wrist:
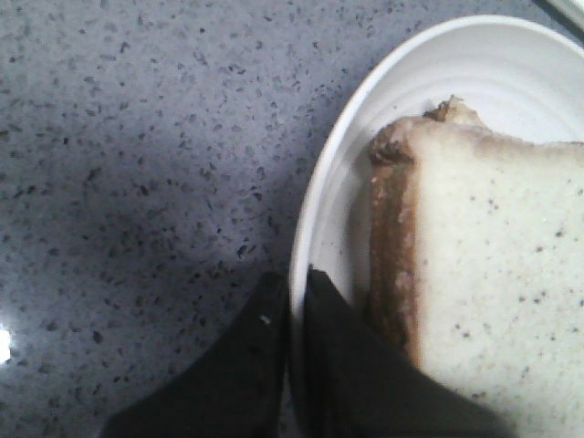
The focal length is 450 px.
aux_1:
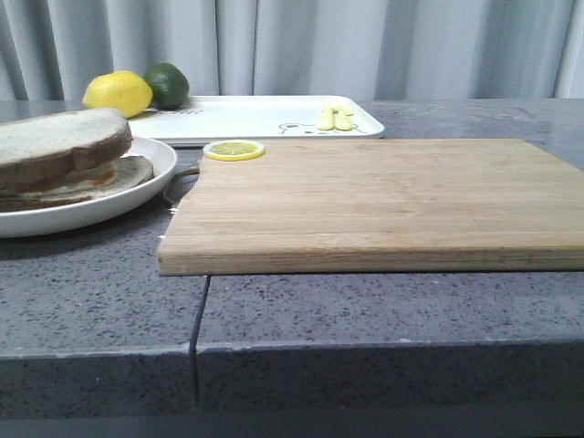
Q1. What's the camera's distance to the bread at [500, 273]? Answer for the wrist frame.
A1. 0.116m

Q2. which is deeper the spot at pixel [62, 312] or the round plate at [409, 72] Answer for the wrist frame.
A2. The round plate at [409, 72]

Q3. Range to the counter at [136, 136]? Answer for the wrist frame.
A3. 0.124m

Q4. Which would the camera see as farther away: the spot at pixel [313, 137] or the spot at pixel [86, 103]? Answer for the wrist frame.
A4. The spot at pixel [313, 137]

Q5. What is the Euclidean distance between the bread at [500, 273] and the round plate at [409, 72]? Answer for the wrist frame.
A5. 0.068m

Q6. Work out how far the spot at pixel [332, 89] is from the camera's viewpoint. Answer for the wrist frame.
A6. 0.154m

